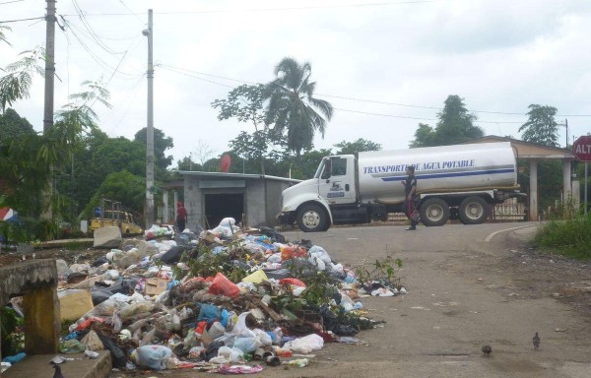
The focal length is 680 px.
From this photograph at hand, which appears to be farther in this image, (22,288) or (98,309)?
(98,309)

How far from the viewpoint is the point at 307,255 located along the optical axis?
39.9ft

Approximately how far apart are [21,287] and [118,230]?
39.5 feet

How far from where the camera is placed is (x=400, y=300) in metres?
10.2

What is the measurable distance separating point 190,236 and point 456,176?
10.8m

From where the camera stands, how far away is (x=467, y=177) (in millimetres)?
22250

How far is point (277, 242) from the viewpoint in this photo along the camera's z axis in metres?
14.3

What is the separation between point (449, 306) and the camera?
9.67 m

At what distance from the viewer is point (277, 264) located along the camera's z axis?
11.5 meters

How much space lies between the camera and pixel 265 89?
4597cm

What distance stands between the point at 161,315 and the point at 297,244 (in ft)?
21.4

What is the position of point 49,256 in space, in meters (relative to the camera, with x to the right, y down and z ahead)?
(-5.55, 1.52, 15.36)

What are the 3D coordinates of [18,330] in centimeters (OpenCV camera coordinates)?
(-265, 135, 649)

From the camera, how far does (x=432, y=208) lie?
2231cm

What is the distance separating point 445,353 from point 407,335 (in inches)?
40.2

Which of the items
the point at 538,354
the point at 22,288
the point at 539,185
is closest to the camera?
the point at 22,288

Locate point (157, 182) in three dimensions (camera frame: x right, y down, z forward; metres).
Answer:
(-6.80, -0.31, 33.41)

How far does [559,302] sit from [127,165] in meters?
36.3

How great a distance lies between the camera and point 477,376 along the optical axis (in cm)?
593

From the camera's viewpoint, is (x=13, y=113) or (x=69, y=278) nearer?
(x=13, y=113)

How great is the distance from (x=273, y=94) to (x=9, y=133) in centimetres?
4027

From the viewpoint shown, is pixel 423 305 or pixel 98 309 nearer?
pixel 98 309

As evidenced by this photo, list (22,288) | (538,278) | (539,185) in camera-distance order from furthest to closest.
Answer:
(539,185)
(538,278)
(22,288)
